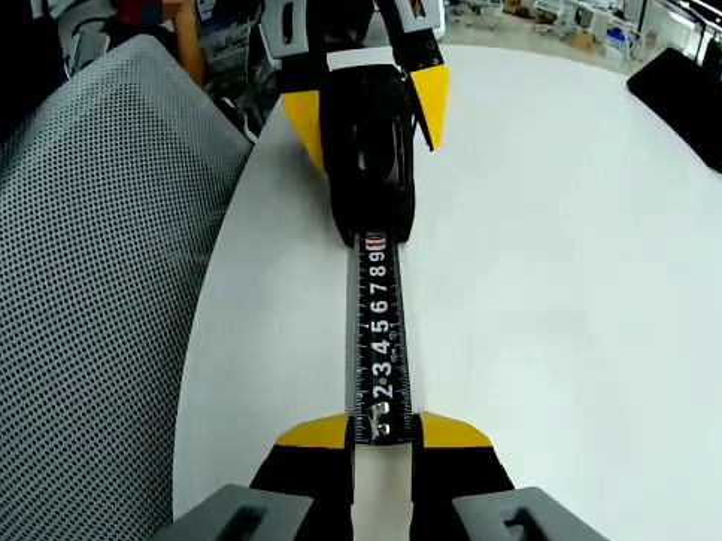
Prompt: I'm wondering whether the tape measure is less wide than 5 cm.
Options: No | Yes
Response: Yes

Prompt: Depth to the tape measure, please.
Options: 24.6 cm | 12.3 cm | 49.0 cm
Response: 12.3 cm

